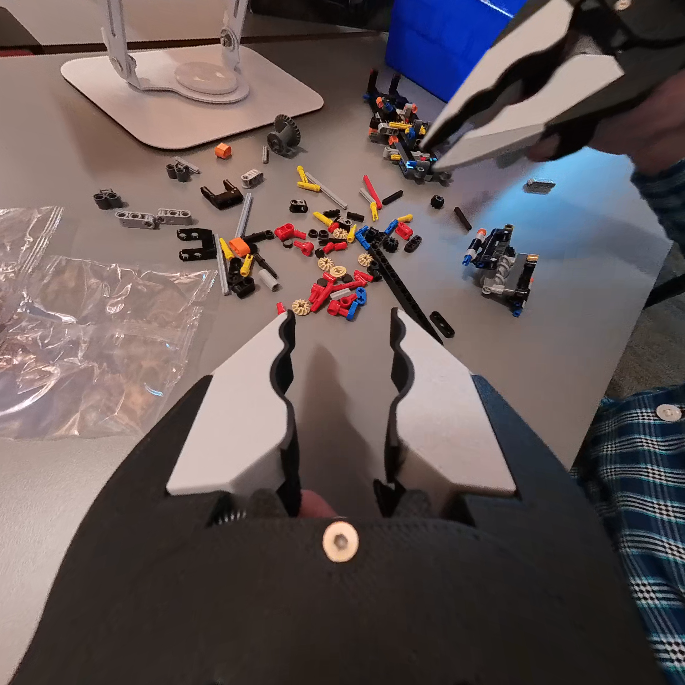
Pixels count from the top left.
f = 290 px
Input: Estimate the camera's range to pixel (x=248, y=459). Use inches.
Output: 2.6 inches
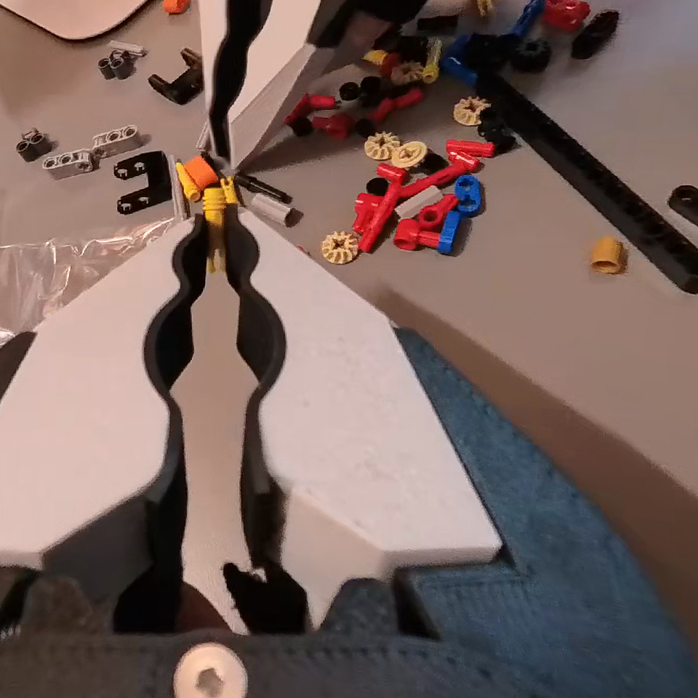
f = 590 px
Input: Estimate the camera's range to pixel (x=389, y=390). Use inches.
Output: 3.5 inches
